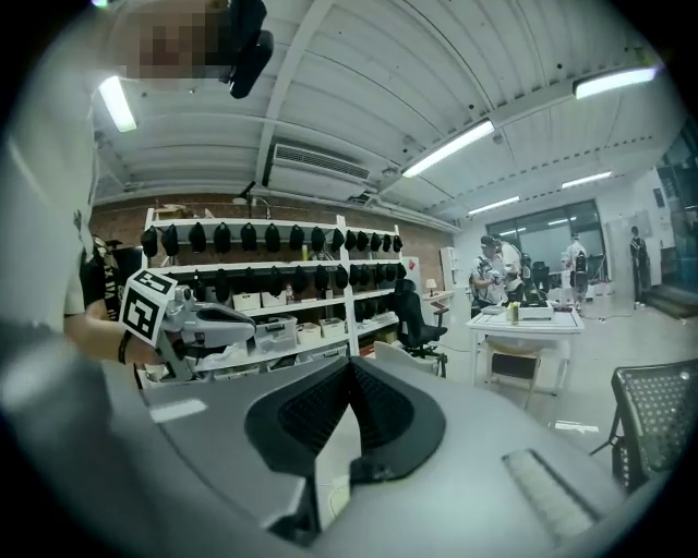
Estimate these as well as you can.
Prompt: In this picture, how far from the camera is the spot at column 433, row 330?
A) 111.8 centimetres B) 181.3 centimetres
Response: B

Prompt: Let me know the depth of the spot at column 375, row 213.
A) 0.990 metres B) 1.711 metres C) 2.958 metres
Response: C

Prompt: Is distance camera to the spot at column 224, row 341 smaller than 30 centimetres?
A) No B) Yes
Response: B

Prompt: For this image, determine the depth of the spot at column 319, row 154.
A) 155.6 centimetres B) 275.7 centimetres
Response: A

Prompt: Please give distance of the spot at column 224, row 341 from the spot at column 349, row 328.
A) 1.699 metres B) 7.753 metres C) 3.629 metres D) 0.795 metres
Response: A

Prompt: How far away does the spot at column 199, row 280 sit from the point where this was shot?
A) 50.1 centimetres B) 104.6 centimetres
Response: B

